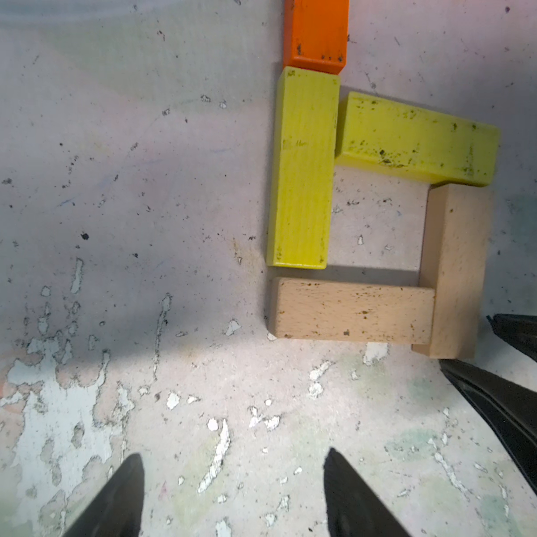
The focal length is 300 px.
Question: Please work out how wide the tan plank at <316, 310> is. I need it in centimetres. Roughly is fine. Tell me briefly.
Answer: The tan plank at <316, 310> is approximately 3 cm in width.

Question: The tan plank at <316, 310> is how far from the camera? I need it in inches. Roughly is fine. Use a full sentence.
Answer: Measured from the camera, the tan plank at <316, 310> is 6 in away.

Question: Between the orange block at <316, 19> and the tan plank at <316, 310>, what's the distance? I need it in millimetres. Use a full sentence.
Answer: Taking depth into account, the orange block at <316, 19> and the tan plank at <316, 310> are 130 mm apart.

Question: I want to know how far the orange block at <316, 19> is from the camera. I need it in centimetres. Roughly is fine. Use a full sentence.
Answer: From the viewpoint of this photo, the orange block at <316, 19> is 14 cm away.

